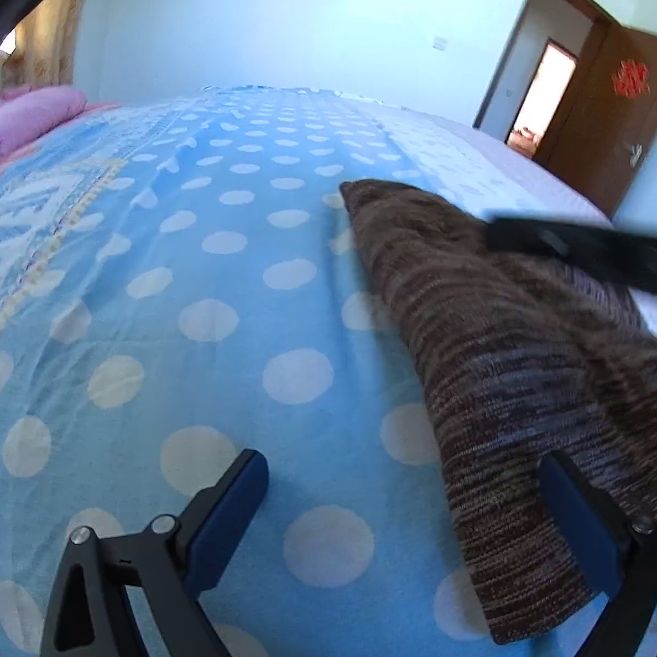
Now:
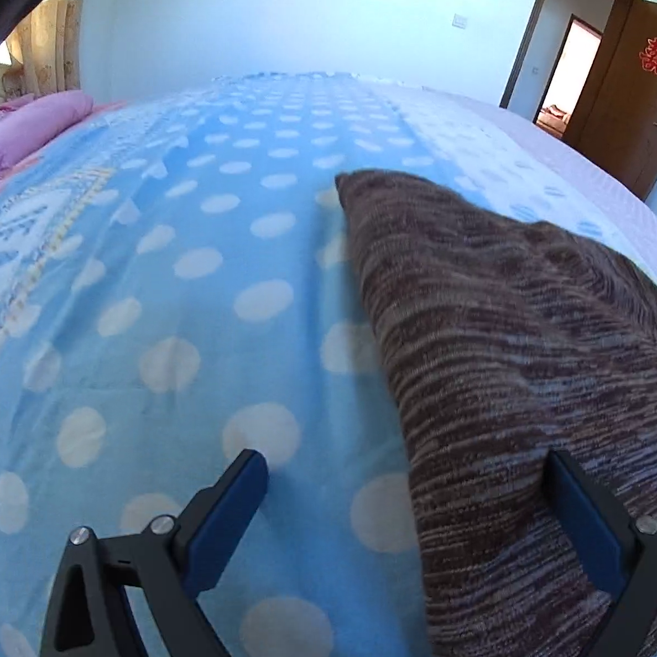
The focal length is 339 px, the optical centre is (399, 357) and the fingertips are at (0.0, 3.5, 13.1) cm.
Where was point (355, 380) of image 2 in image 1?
[375, 335]
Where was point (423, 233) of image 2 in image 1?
[413, 228]
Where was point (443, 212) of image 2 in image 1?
[429, 213]
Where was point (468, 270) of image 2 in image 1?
[460, 253]
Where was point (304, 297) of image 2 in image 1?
[325, 272]
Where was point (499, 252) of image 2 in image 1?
[479, 246]
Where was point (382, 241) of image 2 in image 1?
[383, 233]
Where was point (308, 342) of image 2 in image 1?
[332, 305]
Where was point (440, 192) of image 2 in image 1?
[427, 198]
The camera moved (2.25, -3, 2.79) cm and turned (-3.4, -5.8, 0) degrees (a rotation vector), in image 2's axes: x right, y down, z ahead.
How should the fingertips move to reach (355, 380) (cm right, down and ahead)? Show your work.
Match in image 1: (375, 335)
Lens distortion: small
With the camera's turn undone = (375, 335) rotated by (3.4, 5.8, 0) degrees = (409, 315)
Shift in y = 315 - 380 = -65 px
Pixels from centre = 315 - 357 = -42 px
Depth = (focal length * move down - pixels from centre * move ahead) / shift = (339 * (-3) - (-42) * 2.79) / (-65) = (-1017 - (-117.18)) / (-65) = -899.82 / (-65) = 13.8 cm
Right of the camera = (x - centre x) * depth / focal length = (355 - 399) * 13.8 / 339 = -1.8 cm
Down from the camera = (y - centre y) * depth / focal length = (380 - 357) * 13.8 / 339 = 0.9 cm
Offset = (right, down, depth) - fingertips = (-1.8, 0.9, 13.8) - (0.0, 3.5, 13.1) = (-1.8, -2.6, 0.7) cm
Between the fingers? no
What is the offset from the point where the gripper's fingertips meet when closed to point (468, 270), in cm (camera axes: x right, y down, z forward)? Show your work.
Match in image 1: (460, 253)
Lens distortion: too large to triangulate
Depth ≈ 13.9 cm
Right of the camera ≈ 2.9 cm
Down from the camera ≈ -3.7 cm
Offset = (right, down, depth) - fingertips = (2.9, -3.7, 13.9) - (0.0, 3.5, 13.1) = (2.9, -7.2, 0.8) cm
Between the fingers? no
